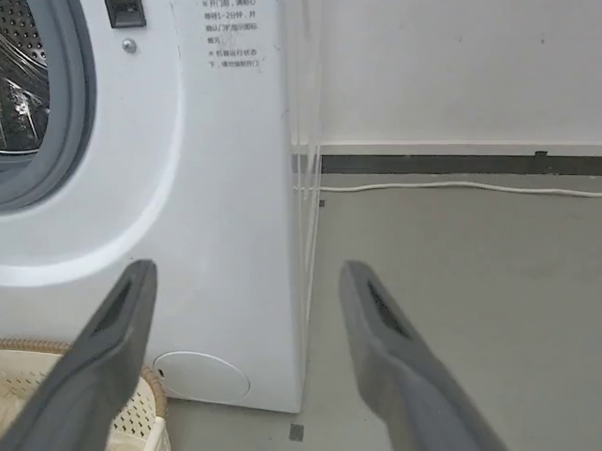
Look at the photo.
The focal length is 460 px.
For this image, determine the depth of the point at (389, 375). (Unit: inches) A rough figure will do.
3 in.
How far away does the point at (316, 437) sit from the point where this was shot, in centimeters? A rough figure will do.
56 cm.
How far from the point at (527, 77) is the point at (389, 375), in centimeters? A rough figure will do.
86 cm.
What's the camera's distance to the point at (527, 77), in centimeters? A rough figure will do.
82 cm.
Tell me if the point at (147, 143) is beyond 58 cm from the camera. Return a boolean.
False
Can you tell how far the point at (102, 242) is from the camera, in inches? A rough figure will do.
16 in.
